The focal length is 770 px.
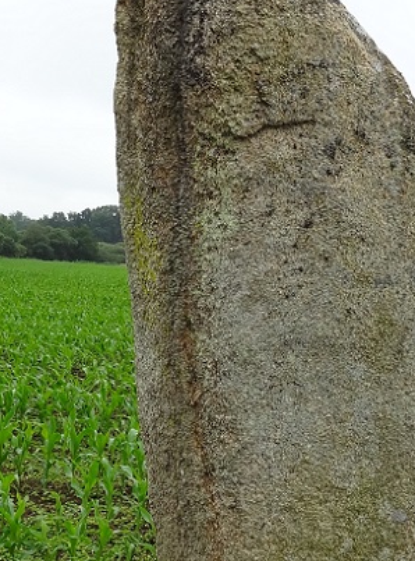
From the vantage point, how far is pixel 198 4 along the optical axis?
2.18 metres

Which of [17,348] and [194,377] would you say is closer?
[194,377]

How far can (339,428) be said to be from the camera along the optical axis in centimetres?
206

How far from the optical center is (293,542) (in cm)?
199

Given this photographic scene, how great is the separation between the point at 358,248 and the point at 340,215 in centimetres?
11

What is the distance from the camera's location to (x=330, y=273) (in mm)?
2114

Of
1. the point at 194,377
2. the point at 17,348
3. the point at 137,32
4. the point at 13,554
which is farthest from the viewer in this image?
the point at 17,348

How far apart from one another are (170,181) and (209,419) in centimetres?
66

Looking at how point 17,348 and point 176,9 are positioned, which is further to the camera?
point 17,348

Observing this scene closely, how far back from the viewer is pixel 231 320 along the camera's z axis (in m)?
2.07

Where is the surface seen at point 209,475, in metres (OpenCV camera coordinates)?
(0.00, 0.52, 2.04)

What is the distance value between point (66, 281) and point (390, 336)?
92.0ft

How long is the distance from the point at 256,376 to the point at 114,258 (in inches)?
3107

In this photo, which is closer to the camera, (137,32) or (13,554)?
(137,32)

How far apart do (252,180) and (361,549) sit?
1051 mm

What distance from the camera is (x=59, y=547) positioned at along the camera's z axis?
14.2ft

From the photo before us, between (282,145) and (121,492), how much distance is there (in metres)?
3.97

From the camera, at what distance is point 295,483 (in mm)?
2016

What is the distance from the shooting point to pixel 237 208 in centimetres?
211

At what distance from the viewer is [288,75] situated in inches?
85.7

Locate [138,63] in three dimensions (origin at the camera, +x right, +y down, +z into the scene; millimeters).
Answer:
(-195, -626, 2365)

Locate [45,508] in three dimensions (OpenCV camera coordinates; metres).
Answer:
(-1.08, 1.53, 5.17)

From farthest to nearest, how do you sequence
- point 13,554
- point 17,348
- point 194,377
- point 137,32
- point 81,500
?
point 17,348, point 81,500, point 13,554, point 137,32, point 194,377
